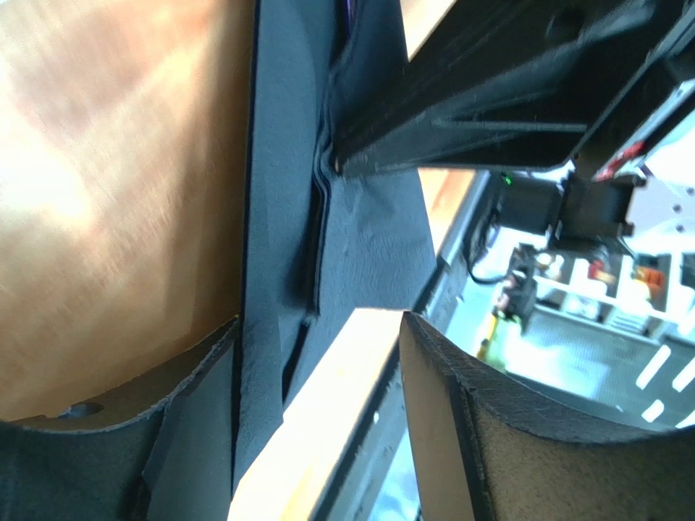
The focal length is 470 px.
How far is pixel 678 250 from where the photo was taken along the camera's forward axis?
1.400 feet

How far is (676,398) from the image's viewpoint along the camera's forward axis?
389.2cm

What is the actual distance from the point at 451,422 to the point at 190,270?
0.07 m

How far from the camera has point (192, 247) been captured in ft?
0.39

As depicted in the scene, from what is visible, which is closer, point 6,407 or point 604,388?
point 6,407

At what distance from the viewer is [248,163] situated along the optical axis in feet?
0.41

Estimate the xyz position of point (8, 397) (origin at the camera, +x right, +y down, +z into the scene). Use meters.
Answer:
(-0.063, 0.025, 0.083)

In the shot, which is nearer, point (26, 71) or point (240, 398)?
point (26, 71)

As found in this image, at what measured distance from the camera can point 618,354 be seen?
4.19 metres

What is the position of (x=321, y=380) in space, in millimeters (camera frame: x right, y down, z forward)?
(-13, 59, 230)

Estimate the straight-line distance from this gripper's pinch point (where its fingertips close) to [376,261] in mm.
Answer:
73

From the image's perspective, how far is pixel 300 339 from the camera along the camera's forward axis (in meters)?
0.18

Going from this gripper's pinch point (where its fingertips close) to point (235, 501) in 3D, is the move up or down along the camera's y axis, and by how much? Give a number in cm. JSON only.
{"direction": "down", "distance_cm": 7.4}

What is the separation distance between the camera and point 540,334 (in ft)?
14.46

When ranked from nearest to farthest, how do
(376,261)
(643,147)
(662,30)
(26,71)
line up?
(26,71), (662,30), (643,147), (376,261)

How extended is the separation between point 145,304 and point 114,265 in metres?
0.01

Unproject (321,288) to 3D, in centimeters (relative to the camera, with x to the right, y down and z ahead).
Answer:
(-1.0, 1.1, 17.8)

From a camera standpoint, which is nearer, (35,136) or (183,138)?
(35,136)

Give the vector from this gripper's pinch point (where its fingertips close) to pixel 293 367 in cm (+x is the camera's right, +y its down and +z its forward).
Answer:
(-1.4, 2.0, 2.9)

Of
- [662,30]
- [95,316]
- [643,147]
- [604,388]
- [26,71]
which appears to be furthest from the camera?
[604,388]

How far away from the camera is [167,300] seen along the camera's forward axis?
0.12 m

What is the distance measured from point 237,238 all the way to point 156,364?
0.134ft

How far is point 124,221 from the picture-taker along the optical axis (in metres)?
0.10

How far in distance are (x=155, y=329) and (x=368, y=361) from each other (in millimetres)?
199

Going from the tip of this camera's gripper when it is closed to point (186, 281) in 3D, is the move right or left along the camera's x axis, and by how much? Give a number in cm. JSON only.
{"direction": "left", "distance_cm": 3.5}

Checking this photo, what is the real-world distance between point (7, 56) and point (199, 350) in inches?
2.61
